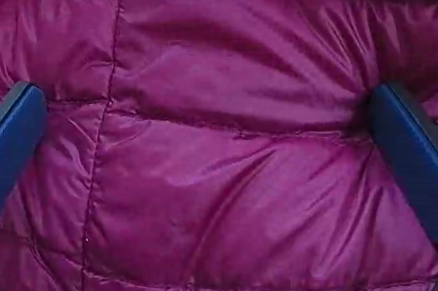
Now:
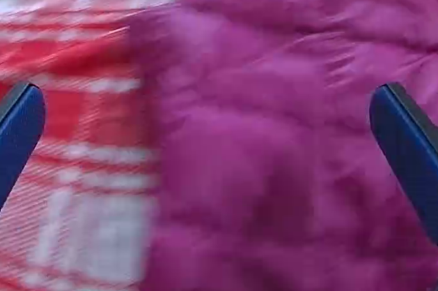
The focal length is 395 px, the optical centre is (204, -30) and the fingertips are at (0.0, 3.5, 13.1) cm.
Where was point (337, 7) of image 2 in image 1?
[133, 56]
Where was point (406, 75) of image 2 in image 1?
[222, 183]
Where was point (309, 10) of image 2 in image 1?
[90, 63]
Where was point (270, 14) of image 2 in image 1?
[34, 70]
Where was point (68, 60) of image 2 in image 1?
out of view
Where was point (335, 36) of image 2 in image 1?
[119, 108]
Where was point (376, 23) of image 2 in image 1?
[186, 86]
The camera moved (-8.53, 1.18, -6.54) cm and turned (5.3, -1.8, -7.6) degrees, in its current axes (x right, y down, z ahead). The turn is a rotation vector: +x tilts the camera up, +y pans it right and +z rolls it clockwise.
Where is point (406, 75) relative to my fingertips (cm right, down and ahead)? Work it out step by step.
Match in image 1: (222, 183)
Lens distortion: too large to triangulate
Depth ≈ 14.6 cm
Right of the camera ≈ 8.5 cm
Down from the camera ≈ 4.4 cm
From the fingertips = (right, down, depth) − fingertips = (8.5, 4.4, 14.6) − (0.0, 3.5, 13.1) = (8.5, 0.9, 1.5) cm
Would closing now pinch that exact spot? no
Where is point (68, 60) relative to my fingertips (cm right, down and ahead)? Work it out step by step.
Match in image 1: out of view, so can't triangulate
Depth ≈ 21.6 cm
Right of the camera ≈ -7.9 cm
Down from the camera ≈ 5.2 cm
From the fingertips = (right, down, depth) − fingertips = (-7.9, 5.2, 21.6) − (0.0, 3.5, 13.1) = (-7.9, 1.7, 8.5) cm
Would closing now pinch that exact spot? no
